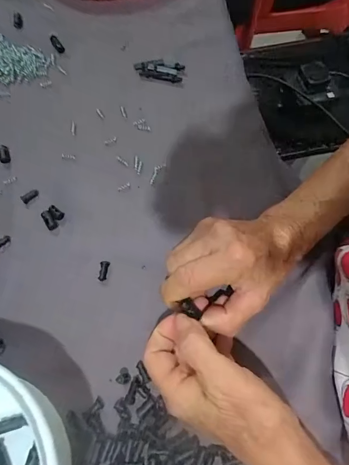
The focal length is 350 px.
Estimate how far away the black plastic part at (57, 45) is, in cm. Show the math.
Edges: (50, 35), (63, 53)
Physical size ≈ 2.6 cm
Apparent size = √((63 - 50)² + (53 - 35)²) = 22 px
Distance = focal length · physical size / apparent size = 350 · 2.6 / 22 = 41.4 cm
